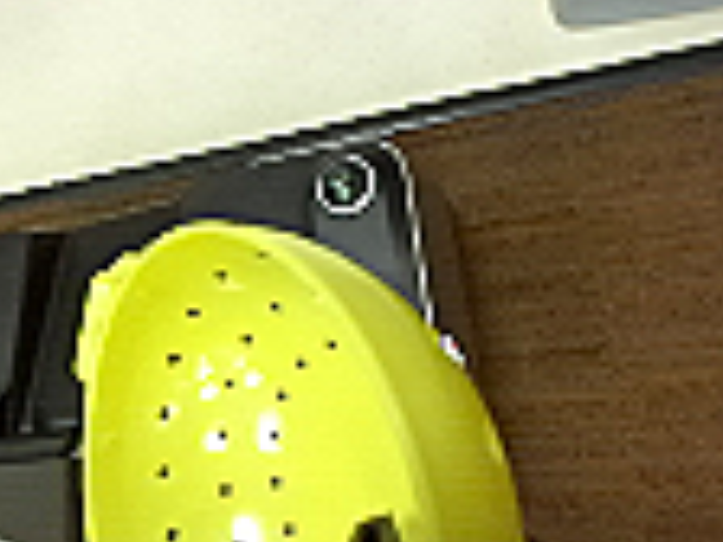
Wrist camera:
What's the z-distance of pixel (x=700, y=422) from the camera?

65.2 centimeters

Is pixel (x=603, y=41) in excess of 100 centimeters from the lens? (yes/no)

no

Distance from camera to pixel (x=261, y=22) minus distance to pixel (x=235, y=454): what is it?

73.9 centimeters

